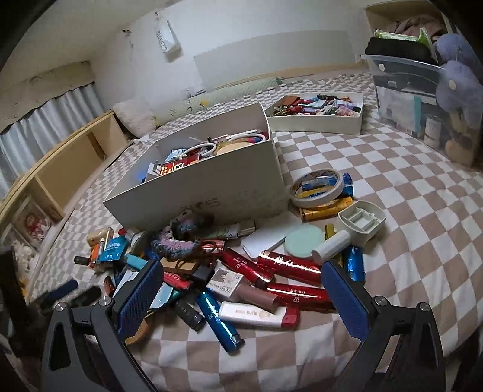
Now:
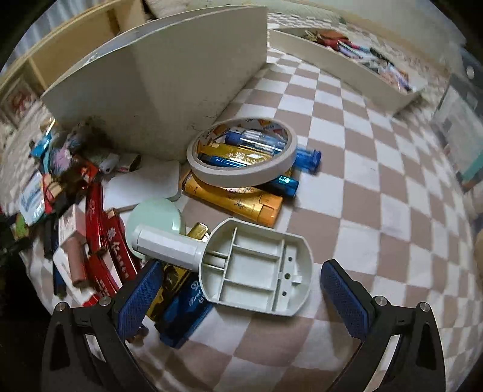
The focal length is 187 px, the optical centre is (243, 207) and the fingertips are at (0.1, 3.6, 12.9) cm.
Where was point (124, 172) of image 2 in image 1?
[251, 232]
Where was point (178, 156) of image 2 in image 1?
[286, 206]
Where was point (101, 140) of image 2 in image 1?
[212, 220]
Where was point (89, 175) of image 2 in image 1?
[215, 247]
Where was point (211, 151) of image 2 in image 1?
[304, 194]
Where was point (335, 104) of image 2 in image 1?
[331, 148]
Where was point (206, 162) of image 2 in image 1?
[310, 197]
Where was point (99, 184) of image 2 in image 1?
[229, 250]
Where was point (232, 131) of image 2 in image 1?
[303, 184]
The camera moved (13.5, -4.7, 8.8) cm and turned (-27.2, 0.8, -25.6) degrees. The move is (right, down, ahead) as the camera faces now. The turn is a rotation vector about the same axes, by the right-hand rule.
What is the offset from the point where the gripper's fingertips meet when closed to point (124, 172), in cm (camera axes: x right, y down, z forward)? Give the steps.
Match in image 1: (251, 232)
Lens distortion: too large to triangulate
Depth by eye ≈ 15.6 cm
Right of the camera ≈ -11.9 cm
Down from the camera ≈ -3.5 cm
Offset = (right, down, depth) - fingertips = (-11.9, -3.5, 15.6) - (0.1, 3.6, 12.9) = (-12.0, -7.1, 2.7) cm
Would the fingertips close on that exact spot? no
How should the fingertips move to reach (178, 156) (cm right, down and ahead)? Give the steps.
Match in image 1: (286, 206)
Lens distortion: small
With the camera's turn undone = (286, 206) rotated by (27.2, -0.8, 25.6) degrees = (304, 135)
Shift in x = 304 - 178 = 126 px
Pixels from centre = 304 - 243 = 61 px
Depth = (focal length · move right - pixels from centre · move ahead) / shift = (187 · 13.5 - 61 · 8.8) / 126 = (2524.5 - 536.8) / 126 = 1987.7 / 126 = 15.8 cm
Right of the camera ≈ -5.9 cm
Down from the camera ≈ -4.6 cm
Offset = (right, down, depth) - fingertips = (-5.9, -4.6, 15.8) - (0.1, 3.6, 12.9) = (-6.0, -8.2, 2.9) cm
Would the fingertips close on that exact spot? no
